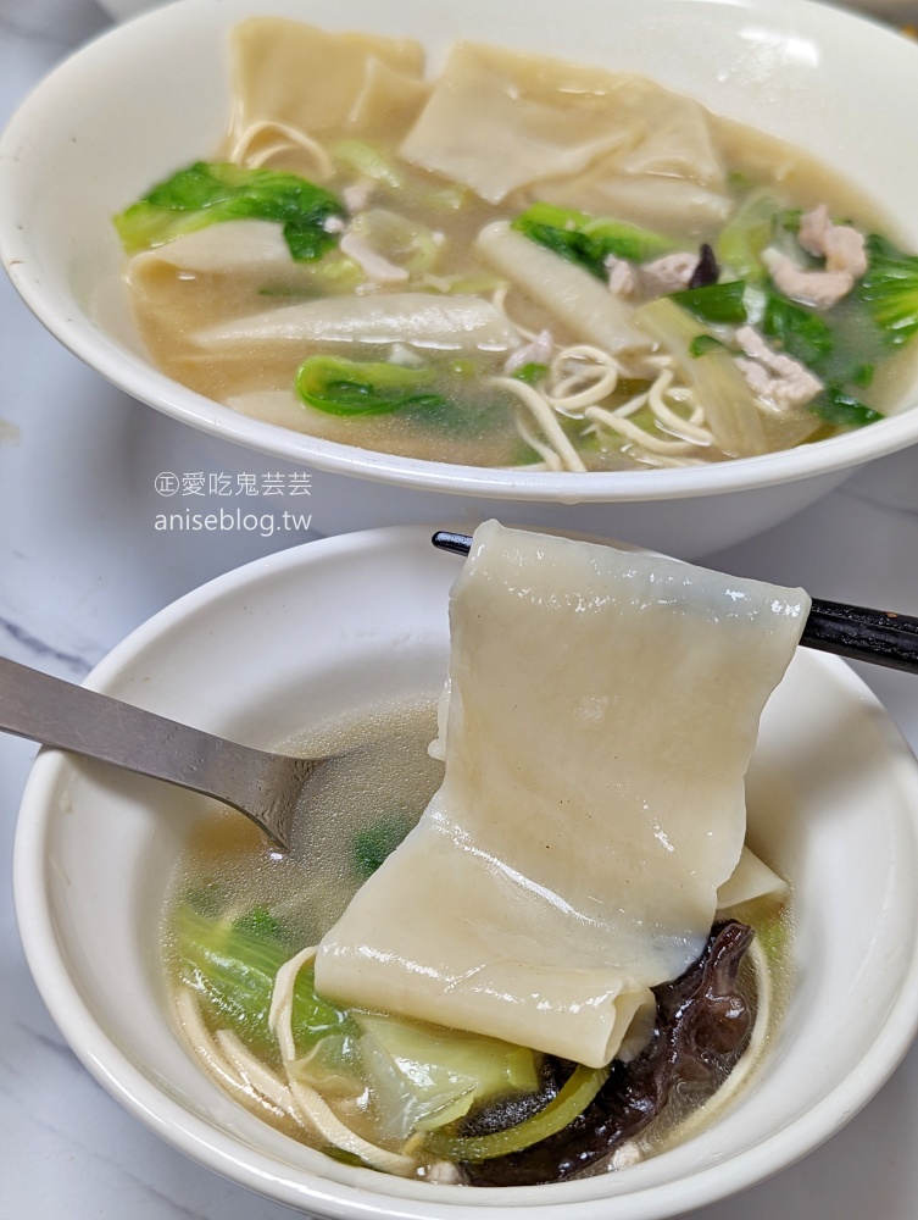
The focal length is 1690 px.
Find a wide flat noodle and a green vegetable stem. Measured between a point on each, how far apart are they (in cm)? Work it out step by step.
Wide flat noodle: at (572, 793), depth ≈ 27.3 cm
Green vegetable stem: at (249, 979), depth ≈ 26.8 cm
Difference in the image plane ≈ 5.9 cm
Depth difference = 27.3 - 26.8 = 0.5 cm
Total distance = sqrt(difference in the image plane^2 + depth difference^2) = sqrt(5.9^2 + 0.5^2) = 5.9 cm
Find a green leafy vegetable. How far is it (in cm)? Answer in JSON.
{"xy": [232, 203], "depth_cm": 39.9}
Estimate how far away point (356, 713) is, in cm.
31.2
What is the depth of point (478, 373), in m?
0.37
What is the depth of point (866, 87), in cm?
42.1
